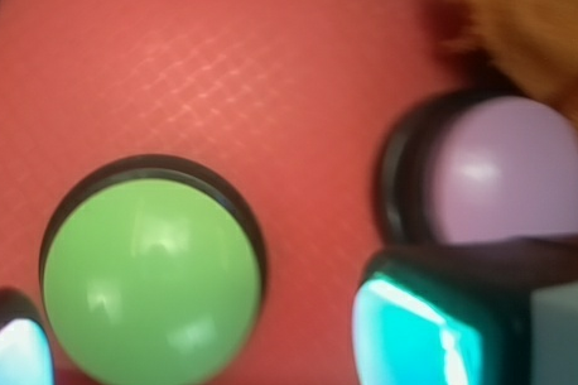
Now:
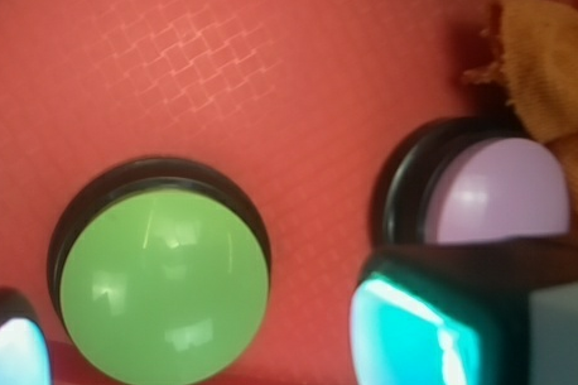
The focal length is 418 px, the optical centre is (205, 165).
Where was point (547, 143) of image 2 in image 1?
[544, 98]
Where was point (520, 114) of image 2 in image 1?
[507, 72]
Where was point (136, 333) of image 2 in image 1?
[122, 340]
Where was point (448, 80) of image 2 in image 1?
[431, 55]
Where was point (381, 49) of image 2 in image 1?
[353, 36]
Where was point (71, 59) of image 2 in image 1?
[49, 88]
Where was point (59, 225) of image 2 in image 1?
[46, 242]
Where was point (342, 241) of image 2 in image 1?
[345, 235]
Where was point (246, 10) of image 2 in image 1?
[209, 19]
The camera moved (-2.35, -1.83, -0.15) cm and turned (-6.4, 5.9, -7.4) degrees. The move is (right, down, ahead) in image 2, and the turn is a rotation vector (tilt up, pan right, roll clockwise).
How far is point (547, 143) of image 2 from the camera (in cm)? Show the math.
Match in image 1: (544, 98)
Lens distortion: too large to triangulate
Estimated depth ≈ 17.1 cm
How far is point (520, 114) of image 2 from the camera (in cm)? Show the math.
Match in image 1: (507, 72)
Lens distortion: too large to triangulate
Estimated depth ≈ 16.7 cm
